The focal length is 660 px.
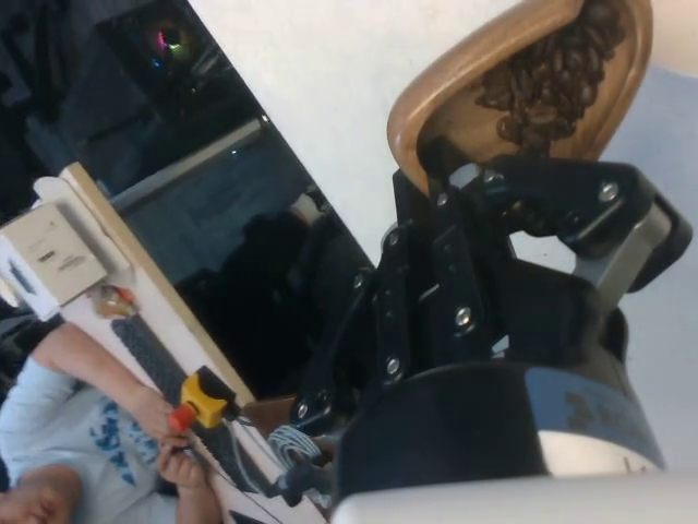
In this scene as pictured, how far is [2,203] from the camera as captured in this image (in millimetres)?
2037

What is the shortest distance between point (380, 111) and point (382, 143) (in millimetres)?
26

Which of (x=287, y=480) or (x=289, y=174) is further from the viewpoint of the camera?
(x=289, y=174)

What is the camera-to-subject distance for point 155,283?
1.10m

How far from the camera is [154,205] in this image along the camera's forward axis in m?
2.39

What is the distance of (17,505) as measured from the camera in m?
1.38

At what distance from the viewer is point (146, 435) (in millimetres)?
1630

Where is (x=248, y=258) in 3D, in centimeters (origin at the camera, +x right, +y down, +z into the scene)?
(-26.8, -3.9, 171.4)

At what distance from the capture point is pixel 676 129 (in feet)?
1.15

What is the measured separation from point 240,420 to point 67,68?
154.9 centimetres

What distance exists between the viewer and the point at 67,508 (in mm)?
1447

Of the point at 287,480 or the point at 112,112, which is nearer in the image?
the point at 287,480

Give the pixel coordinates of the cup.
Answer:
(497, 82)

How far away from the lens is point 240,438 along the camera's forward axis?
3.962 ft

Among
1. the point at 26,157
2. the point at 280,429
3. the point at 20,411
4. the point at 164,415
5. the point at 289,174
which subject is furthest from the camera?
the point at 26,157

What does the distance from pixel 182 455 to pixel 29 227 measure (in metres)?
0.62

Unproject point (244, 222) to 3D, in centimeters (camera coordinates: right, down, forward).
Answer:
(-33.1, -15.8, 205.2)

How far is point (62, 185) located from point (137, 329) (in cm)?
29.7
